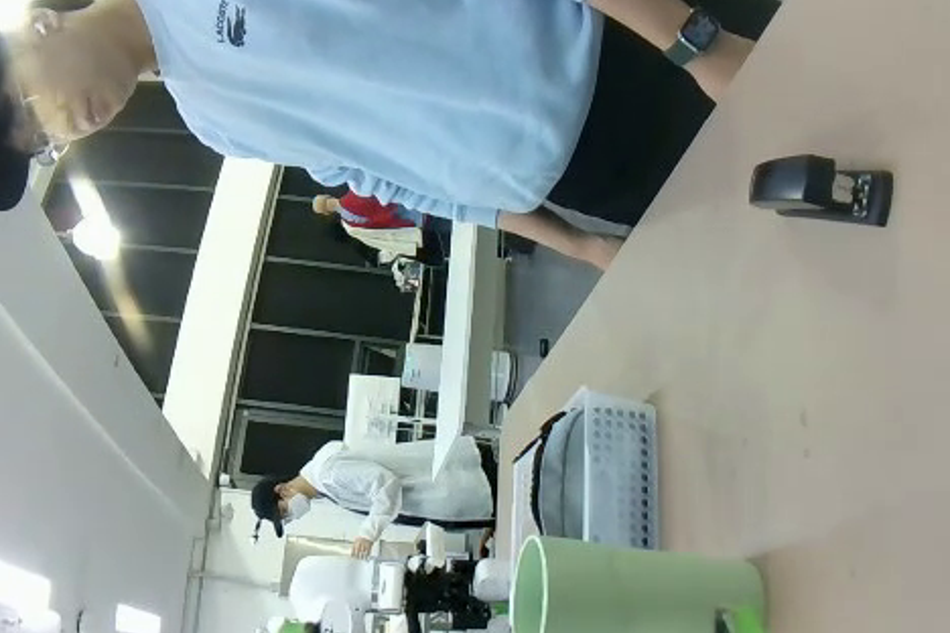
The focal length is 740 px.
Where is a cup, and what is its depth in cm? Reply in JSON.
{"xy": [630, 603], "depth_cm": 43.1}
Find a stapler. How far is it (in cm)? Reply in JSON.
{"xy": [819, 191], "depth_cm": 36.0}
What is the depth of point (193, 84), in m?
0.738
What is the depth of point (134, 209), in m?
5.254
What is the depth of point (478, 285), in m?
2.266
